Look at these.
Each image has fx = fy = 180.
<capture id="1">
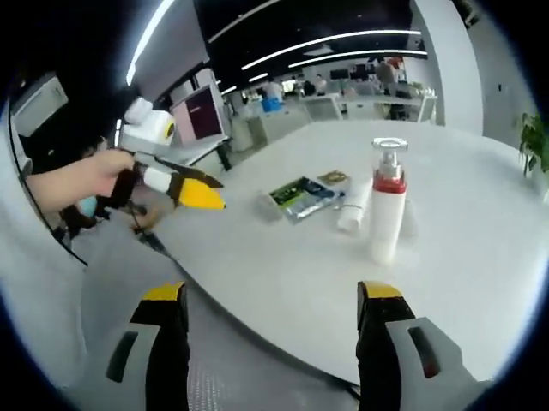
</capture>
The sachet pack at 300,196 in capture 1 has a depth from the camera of 0.413 m.
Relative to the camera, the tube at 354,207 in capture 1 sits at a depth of 0.291 m.
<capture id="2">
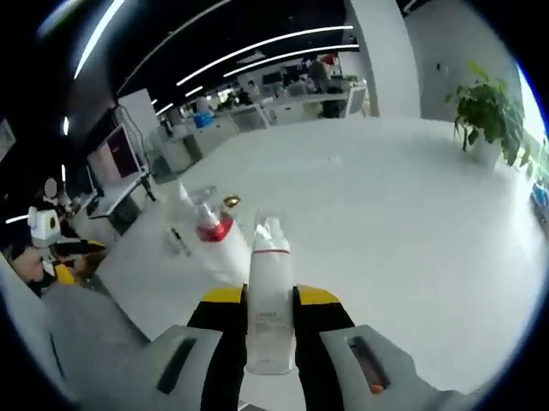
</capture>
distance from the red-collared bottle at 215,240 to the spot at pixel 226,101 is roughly 5.402 m
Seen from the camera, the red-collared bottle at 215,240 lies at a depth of 0.188 m.
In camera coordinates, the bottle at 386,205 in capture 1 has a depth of 0.166 m.
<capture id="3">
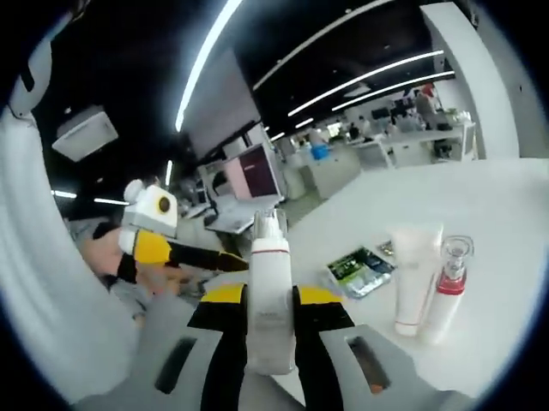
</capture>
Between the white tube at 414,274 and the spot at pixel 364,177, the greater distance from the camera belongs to the spot at pixel 364,177.
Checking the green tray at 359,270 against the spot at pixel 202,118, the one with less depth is the green tray at 359,270.
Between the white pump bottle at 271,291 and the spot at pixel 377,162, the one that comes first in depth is the white pump bottle at 271,291.
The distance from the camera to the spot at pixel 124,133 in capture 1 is 0.169 m.
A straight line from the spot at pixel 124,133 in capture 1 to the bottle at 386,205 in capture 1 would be 0.333 m long.
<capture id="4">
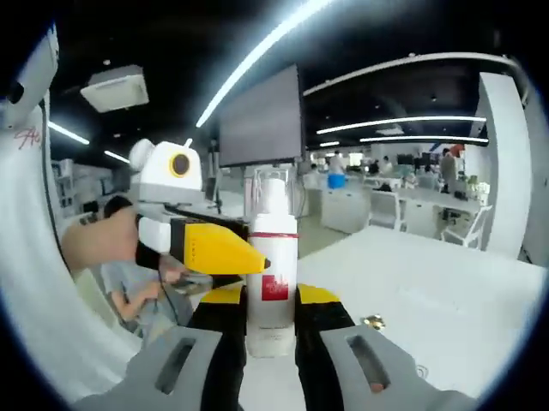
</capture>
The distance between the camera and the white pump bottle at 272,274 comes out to 0.095 m.
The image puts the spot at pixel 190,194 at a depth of 0.183 m.
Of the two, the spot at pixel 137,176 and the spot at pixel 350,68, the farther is the spot at pixel 350,68.
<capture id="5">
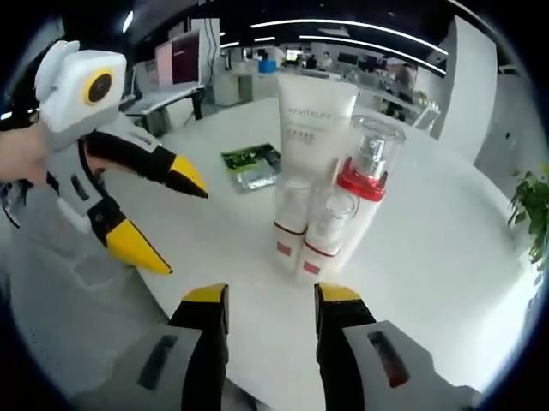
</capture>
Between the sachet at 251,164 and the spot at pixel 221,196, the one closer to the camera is the spot at pixel 221,196.
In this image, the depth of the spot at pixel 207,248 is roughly 0.224 m.
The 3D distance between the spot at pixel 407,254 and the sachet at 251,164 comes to 0.321 m.
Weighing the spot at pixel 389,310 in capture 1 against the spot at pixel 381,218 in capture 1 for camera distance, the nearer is the spot at pixel 389,310 in capture 1.
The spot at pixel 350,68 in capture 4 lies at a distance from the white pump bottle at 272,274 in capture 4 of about 3.156 m.
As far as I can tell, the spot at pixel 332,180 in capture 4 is 3.075 m from the camera.
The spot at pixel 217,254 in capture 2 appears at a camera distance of 0.203 m.
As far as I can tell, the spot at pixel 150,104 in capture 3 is 2.057 m from the camera.
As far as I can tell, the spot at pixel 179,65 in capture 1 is 0.464 m from the camera.
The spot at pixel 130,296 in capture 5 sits 0.165 m from the camera.
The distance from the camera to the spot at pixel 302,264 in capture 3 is 0.490 m.
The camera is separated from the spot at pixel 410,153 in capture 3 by 1.712 m.
